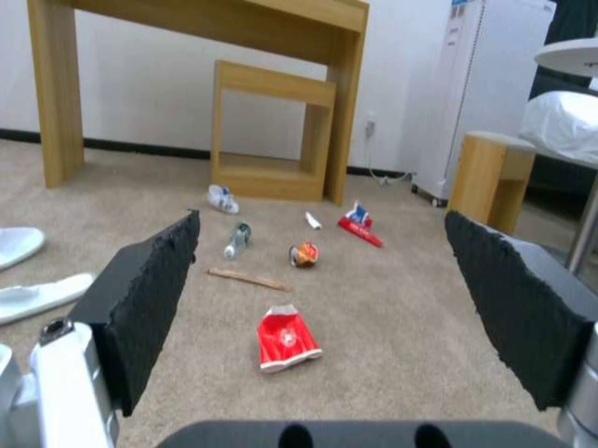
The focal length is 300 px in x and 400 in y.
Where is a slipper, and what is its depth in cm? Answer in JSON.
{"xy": [22, 302], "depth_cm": 65.5}
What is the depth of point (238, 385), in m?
0.607
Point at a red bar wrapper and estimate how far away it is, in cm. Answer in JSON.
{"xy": [287, 343], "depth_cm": 67.5}
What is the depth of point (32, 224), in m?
0.963
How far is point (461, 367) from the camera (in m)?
0.759
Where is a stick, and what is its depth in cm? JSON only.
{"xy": [227, 274], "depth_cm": 90.6}
